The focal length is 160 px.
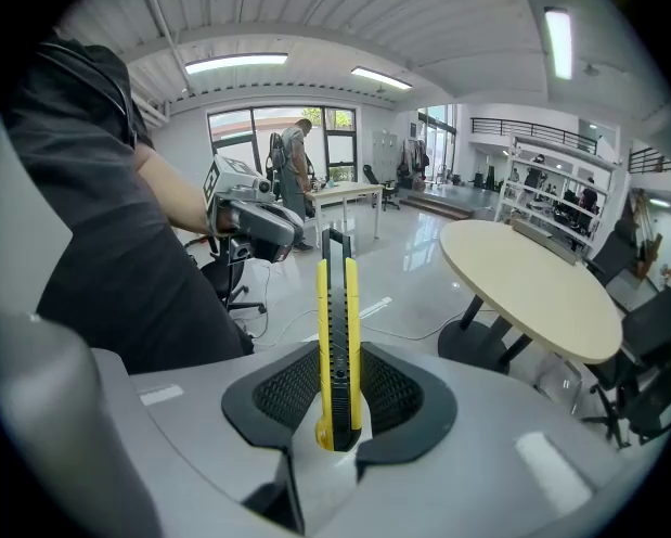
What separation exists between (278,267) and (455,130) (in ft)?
29.863

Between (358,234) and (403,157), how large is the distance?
144.08 inches

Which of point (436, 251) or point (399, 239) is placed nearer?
point (436, 251)

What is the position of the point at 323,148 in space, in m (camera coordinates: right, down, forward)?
(-0.314, -3.032, 3.517)

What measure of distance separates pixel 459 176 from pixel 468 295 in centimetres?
736.5

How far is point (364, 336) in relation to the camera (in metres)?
1.106

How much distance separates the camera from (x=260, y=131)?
2.723 meters

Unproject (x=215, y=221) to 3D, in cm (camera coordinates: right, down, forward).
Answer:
(-16.9, -6.5, 19.5)

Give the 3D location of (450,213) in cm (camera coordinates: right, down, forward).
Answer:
(253.1, -121.6, 303.0)

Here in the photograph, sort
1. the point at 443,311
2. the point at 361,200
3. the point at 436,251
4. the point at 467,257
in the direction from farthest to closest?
the point at 361,200, the point at 436,251, the point at 443,311, the point at 467,257

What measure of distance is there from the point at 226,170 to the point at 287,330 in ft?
3.889

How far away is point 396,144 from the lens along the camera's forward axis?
3.591 metres

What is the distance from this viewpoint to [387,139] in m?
3.405

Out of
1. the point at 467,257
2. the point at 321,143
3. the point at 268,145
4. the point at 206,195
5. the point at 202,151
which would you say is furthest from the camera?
the point at 321,143

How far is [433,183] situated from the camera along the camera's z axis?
5.143m

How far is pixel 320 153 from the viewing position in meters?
3.562

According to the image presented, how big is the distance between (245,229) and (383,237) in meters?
2.425

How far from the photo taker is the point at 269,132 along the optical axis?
282.4 centimetres

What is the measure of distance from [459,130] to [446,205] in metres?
5.415

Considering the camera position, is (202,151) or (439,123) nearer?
(202,151)

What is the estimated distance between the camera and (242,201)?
20.2cm

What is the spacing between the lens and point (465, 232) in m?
0.682

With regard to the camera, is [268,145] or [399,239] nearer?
[399,239]
